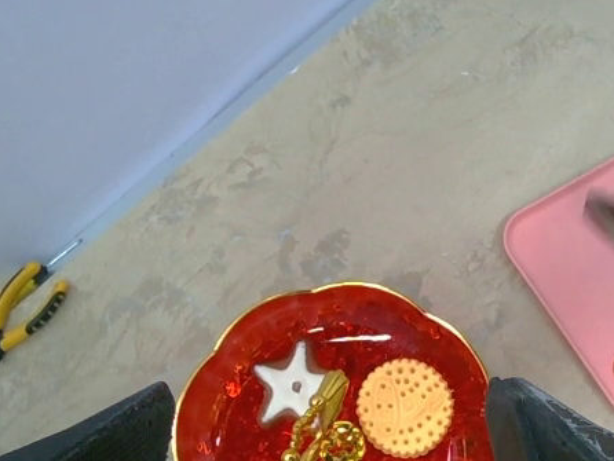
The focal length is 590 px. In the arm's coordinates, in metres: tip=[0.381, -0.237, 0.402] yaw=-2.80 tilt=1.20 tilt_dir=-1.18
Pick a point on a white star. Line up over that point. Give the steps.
White star: at (291, 381)
Where the gripper would land: (383, 451)
Gap right in the image ≈ -0.047 m
Gap up in the image ≈ 0.035 m
Image right, in the arm's axes = (cos(yaw), sin(yaw)) = (cos(-2.80), sin(-2.80)) = (-0.942, -0.335)
Image up, in the arm's axes = (-sin(yaw), cos(yaw)) = (0.335, -0.942)
Move = gap right × image right + gap up × image up = -0.047 × (-0.942, -0.335) + 0.035 × (0.335, -0.942) = (0.056, -0.017) m
Target = tip + move = (0.381, -0.237) + (0.056, -0.017) = (0.437, -0.254) m
Length of the move = √(0.056² + (-0.017)²) = 0.059 m
Lined up to begin with (within 0.02 m)? 0.059 ≥ 0.02, so no
